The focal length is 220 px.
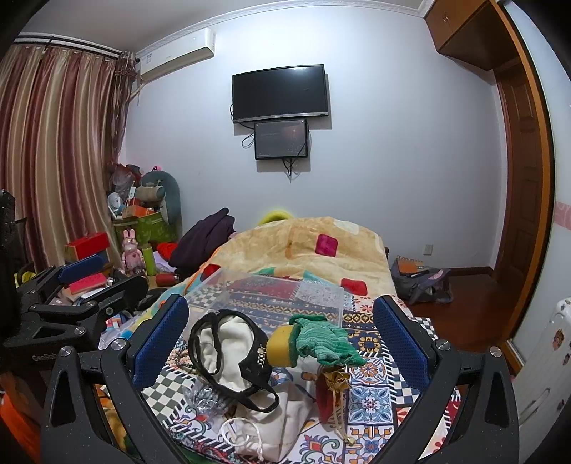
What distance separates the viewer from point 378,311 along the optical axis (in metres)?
0.106

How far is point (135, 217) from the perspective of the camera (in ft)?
4.823

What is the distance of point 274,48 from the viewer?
132.5 centimetres

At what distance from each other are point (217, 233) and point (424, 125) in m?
1.686

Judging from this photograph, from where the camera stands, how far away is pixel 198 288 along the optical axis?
0.372 metres

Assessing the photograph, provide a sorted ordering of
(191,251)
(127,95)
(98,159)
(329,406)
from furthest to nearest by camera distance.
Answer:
(127,95) > (98,159) > (191,251) > (329,406)

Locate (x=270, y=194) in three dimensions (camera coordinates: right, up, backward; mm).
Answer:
(-70, 330, -1714)

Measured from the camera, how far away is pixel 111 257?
4.918 ft

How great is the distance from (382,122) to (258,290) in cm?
154.4

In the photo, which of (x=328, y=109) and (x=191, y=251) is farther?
(x=328, y=109)

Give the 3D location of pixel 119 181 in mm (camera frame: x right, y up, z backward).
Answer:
(-1565, 538, -1699)

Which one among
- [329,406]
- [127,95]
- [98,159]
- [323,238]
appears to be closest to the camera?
[329,406]

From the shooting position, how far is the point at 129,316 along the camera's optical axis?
0.672 meters

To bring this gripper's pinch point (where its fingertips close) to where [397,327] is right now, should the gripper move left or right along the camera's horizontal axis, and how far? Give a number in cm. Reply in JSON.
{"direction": "right", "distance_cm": 5.3}

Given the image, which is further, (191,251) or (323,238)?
(191,251)

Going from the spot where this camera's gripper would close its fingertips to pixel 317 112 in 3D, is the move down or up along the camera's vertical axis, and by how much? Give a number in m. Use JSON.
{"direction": "up", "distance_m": 0.924}

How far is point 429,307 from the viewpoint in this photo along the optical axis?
121.4cm

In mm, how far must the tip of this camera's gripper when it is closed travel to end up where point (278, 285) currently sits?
371

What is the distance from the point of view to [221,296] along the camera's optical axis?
44.9 cm

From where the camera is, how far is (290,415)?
0.601 feet

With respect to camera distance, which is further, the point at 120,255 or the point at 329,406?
the point at 120,255

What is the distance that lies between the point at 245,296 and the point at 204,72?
198.3cm

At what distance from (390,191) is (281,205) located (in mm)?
862

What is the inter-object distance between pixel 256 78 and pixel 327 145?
77.0cm

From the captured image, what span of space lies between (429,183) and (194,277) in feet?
5.674

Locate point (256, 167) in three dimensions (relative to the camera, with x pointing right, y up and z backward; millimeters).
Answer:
(-182, 546, -1669)

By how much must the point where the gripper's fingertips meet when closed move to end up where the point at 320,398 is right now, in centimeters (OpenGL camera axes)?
(4.4, -14.1, -6.2)
